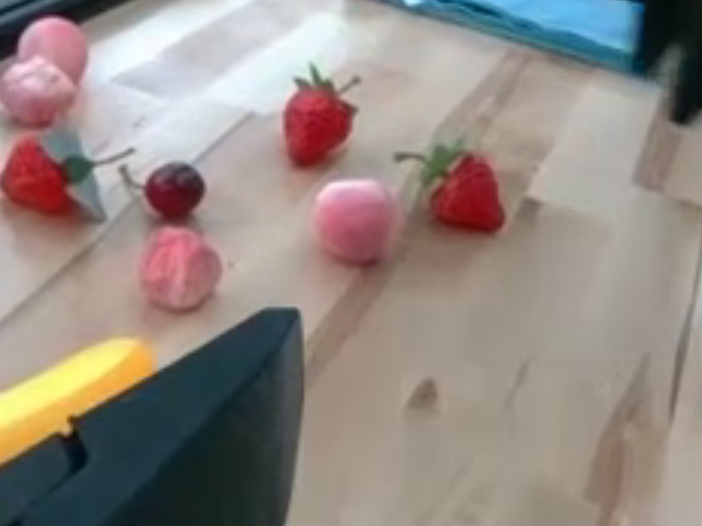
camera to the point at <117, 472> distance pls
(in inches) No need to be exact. Estimated at 3 in.
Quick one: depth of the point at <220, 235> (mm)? It's roughly 419 mm from the lens.
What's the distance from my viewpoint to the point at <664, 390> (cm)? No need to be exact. I'd estimate 36 cm.
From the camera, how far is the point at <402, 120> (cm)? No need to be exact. 52 cm from the camera.
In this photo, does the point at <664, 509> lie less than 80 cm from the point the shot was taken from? Yes
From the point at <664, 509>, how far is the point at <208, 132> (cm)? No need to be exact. Just about 28 cm.
